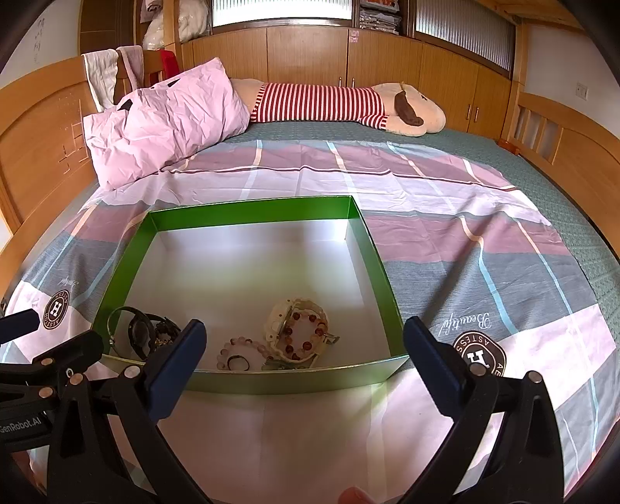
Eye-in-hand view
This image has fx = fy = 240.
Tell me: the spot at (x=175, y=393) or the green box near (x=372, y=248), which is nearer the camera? The spot at (x=175, y=393) is nearer the lens.
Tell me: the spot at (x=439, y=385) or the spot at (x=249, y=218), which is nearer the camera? The spot at (x=439, y=385) is nearer the lens.
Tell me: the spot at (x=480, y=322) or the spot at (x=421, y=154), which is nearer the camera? The spot at (x=480, y=322) is nearer the lens.
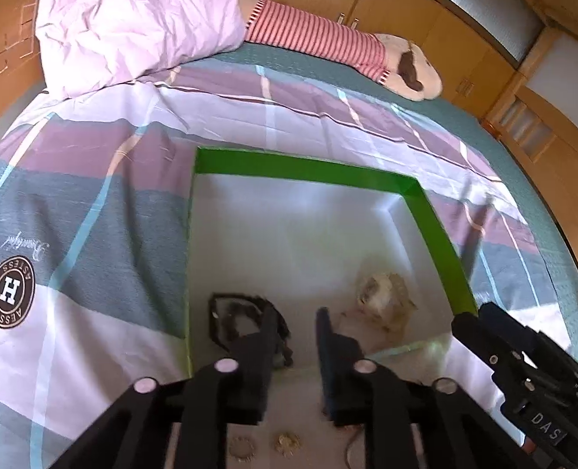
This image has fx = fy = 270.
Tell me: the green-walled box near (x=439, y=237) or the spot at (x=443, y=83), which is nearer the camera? The green-walled box near (x=439, y=237) is nearer the lens.
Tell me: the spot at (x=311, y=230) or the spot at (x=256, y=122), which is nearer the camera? The spot at (x=311, y=230) is nearer the lens.
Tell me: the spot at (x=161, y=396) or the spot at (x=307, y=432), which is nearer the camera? The spot at (x=161, y=396) is nearer the lens.
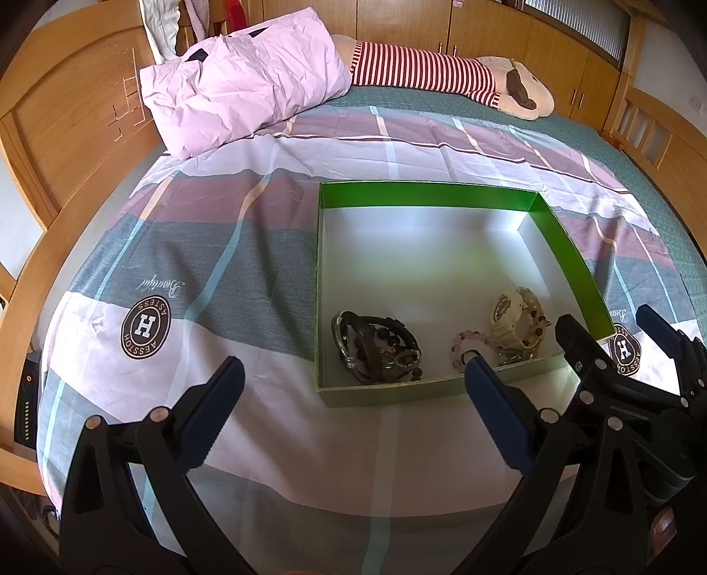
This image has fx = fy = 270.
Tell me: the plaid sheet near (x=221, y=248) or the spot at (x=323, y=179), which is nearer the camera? The plaid sheet near (x=221, y=248) is nearer the lens.
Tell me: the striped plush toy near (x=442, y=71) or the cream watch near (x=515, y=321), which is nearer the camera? The cream watch is nearer the lens.
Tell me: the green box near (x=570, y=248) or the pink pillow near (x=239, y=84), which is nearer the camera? The green box is nearer the lens.
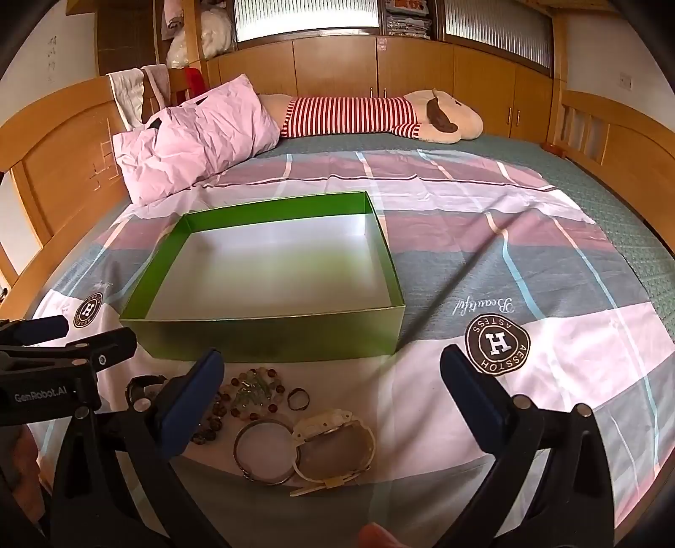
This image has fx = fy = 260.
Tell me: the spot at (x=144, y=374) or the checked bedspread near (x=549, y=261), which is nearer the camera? The spot at (x=144, y=374) is nearer the lens.
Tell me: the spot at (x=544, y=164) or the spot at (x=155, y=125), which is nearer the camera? The spot at (x=155, y=125) is nearer the lens.
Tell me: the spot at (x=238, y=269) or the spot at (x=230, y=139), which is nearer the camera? The spot at (x=238, y=269) is nearer the lens.
